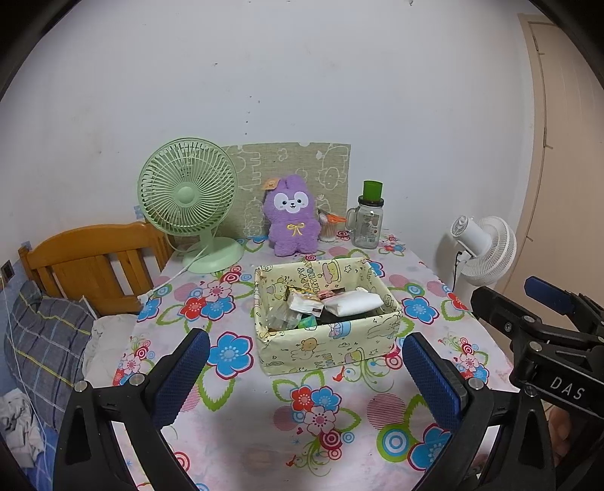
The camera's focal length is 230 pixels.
If arms enter from the left and right edges of the photo and the nearer arm always does the grasp, should the left arm take the green desk fan?
1: no
2: yes
2

After a horizontal flip of the picture, which one should I tell a viewer is the leftmost, the green desk fan or the green cap at <372, 190>?
1: the green cap
2: the green desk fan
1

